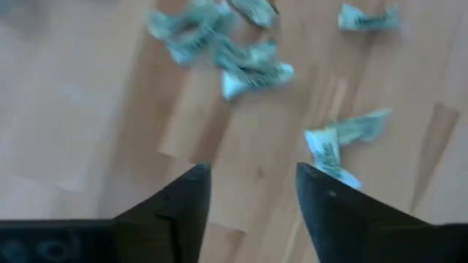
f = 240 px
As seen by the hand camera, should the hand move up or down to line up on the pale green packet near (355, 21)?
Answer: Go up to aim at the pale green packet near (355, 21).
How far away along the pointing direction is the pale green packet near (355, 21) from the gripper fingertips?
Answer: Still 5.2 inches.
to reach the pale green packet near (355, 21) do the jaws go right?
Answer: Yes.
